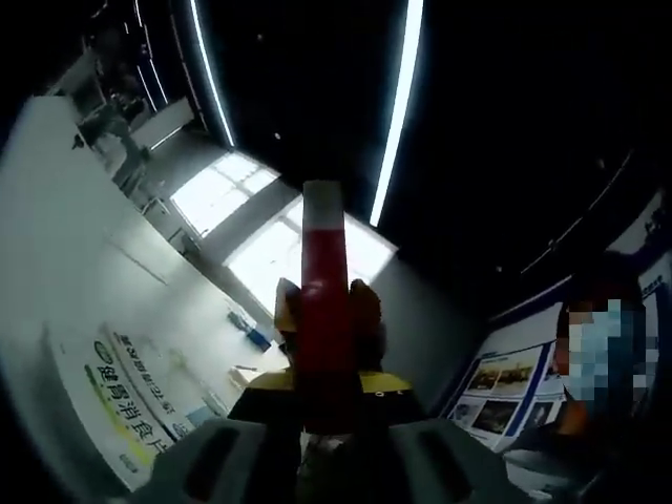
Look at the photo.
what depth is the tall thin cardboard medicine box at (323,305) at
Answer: I'd say 0.12 metres.
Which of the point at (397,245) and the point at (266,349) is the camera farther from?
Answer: The point at (397,245).
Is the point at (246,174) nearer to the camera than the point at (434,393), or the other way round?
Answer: The point at (434,393), I think.
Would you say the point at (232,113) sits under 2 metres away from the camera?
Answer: nope
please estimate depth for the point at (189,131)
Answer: That's 4.22 metres.
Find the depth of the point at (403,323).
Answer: The point at (403,323) sits about 2.43 metres away.
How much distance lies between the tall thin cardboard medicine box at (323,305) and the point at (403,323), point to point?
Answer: Roughly 2.54 metres in a straight line.
